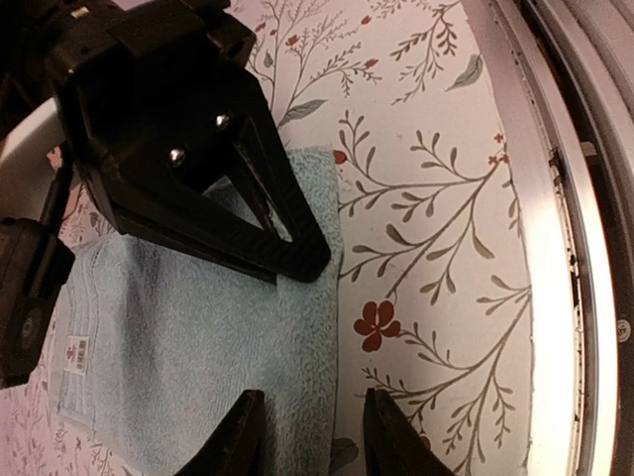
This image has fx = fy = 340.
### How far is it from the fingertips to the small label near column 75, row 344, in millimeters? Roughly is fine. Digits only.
237

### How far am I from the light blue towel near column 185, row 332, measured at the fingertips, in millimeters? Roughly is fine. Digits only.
93

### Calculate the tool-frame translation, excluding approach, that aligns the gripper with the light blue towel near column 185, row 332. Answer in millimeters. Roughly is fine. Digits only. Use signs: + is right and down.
[-66, 27]

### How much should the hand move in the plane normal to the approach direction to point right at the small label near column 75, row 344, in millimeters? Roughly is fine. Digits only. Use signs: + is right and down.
[-197, 90]

